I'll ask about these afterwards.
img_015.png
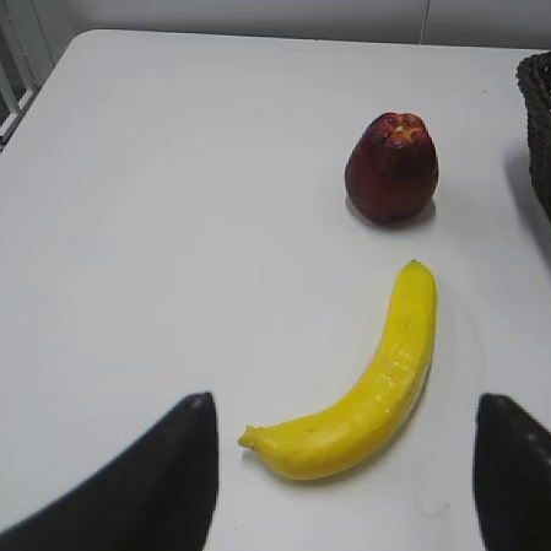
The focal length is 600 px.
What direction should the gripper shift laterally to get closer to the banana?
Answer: Right.
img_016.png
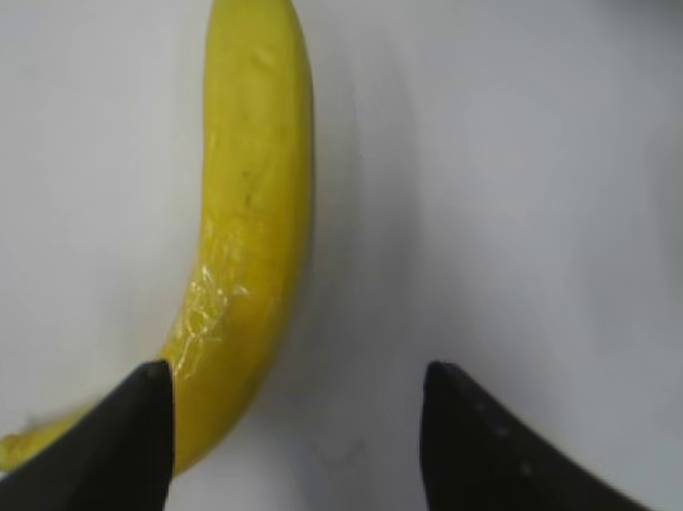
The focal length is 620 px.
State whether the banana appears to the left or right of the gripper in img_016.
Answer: Left.
